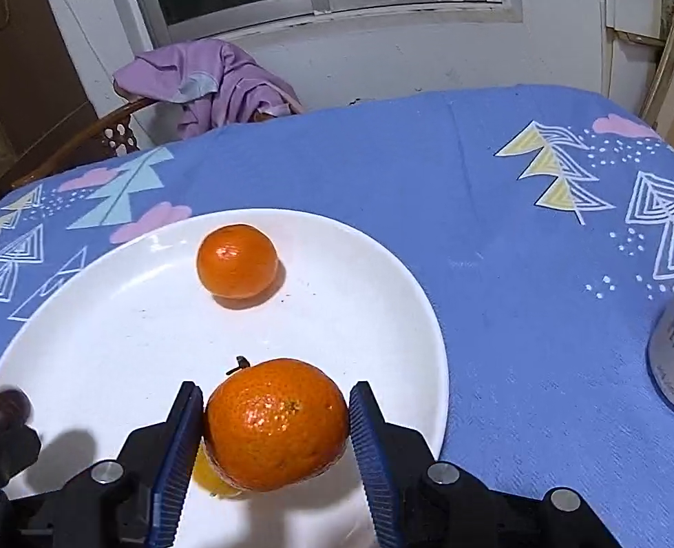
The tangerine near 276,422 has a depth from the camera of 106 millimetres.
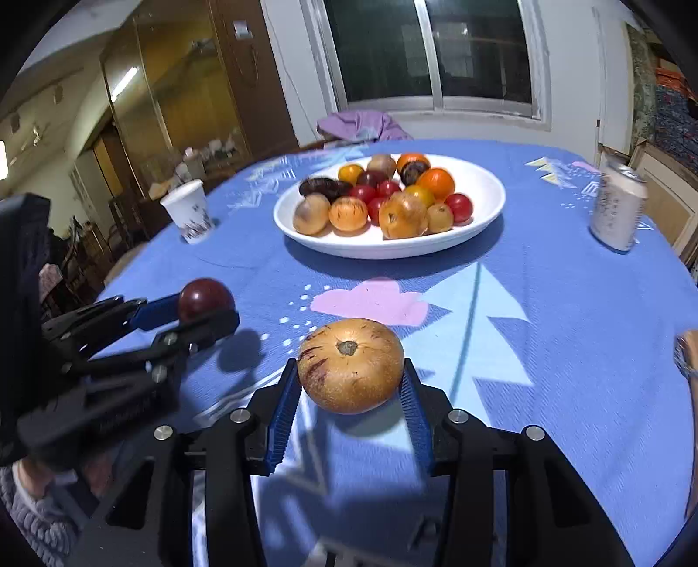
The white paper cup near 190,212 has a depth from the camera of 332 millimetres.
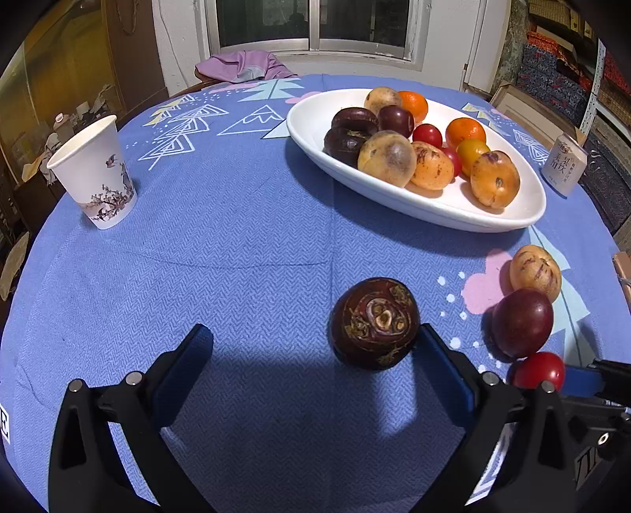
The white oval dish near 454,213 has a depth from the camera of 111 millimetres.
